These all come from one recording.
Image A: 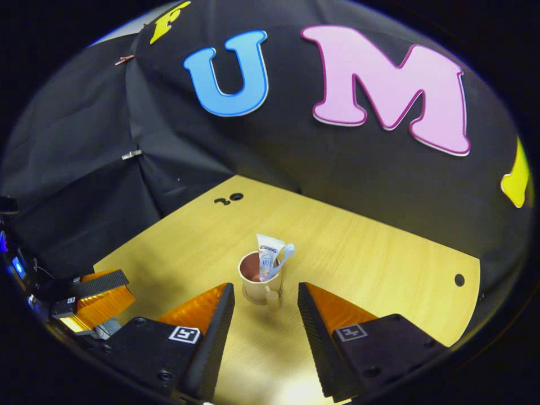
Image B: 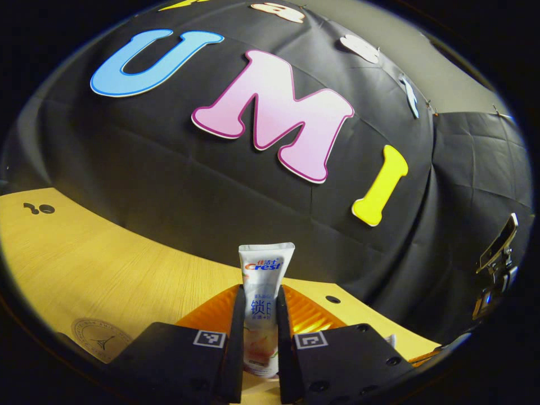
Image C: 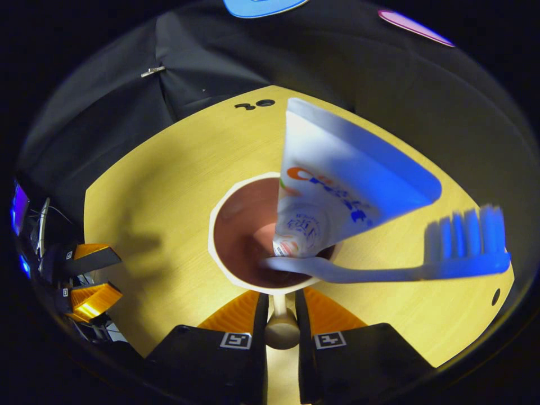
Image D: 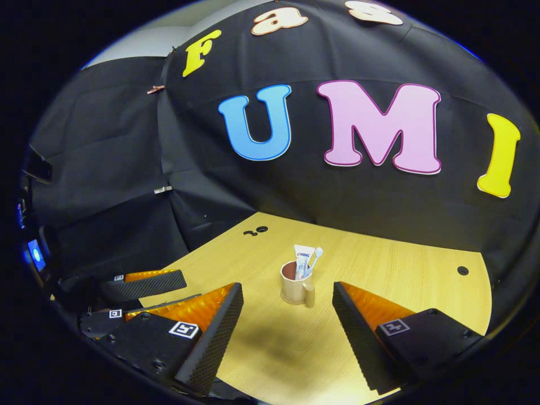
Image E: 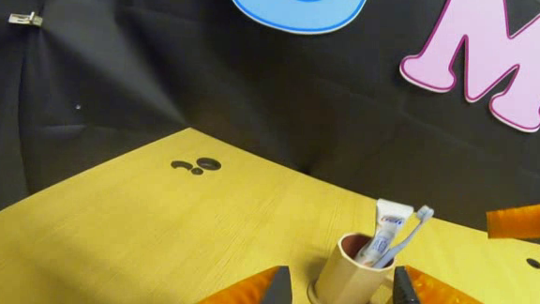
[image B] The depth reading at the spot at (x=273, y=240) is 463 millimetres.
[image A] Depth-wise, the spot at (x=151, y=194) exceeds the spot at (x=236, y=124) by 343 millimetres.
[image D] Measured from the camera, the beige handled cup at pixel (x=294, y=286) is 371 millimetres away.
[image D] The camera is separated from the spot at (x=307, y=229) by 767 millimetres.
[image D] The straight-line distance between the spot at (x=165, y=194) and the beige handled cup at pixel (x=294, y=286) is 902 millimetres.
